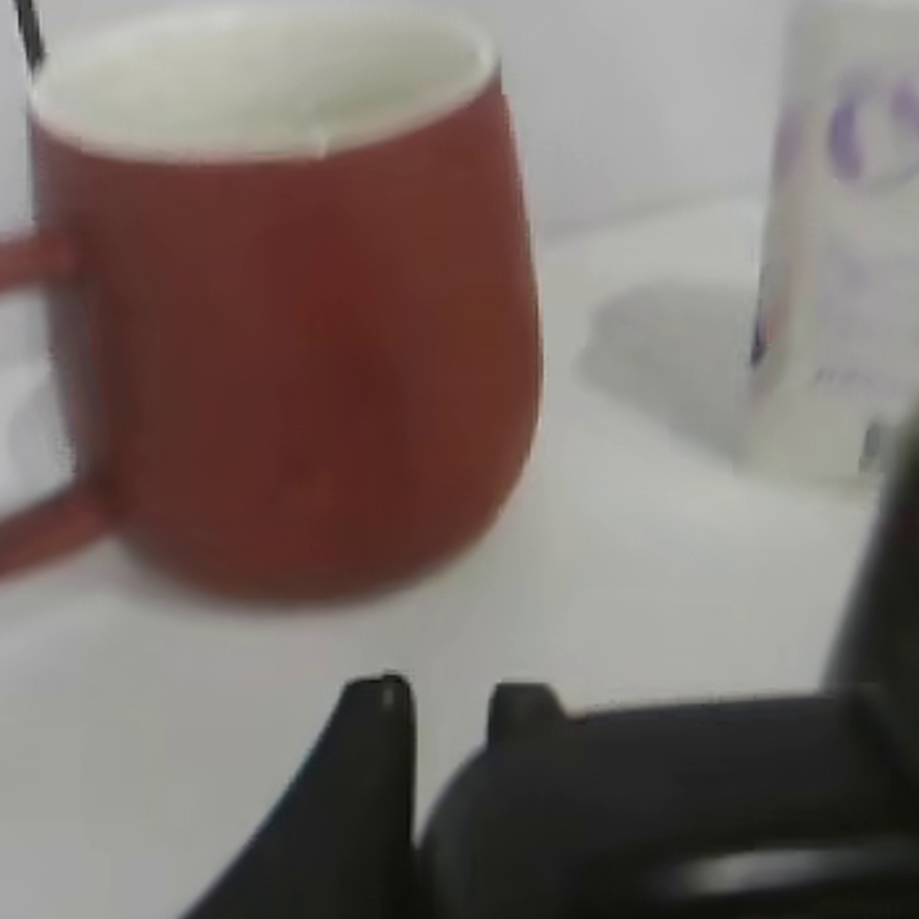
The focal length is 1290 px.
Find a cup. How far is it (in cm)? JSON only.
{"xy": [279, 256], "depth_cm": 18.9}
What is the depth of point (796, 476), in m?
0.248
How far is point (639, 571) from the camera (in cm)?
23.1
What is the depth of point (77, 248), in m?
0.199
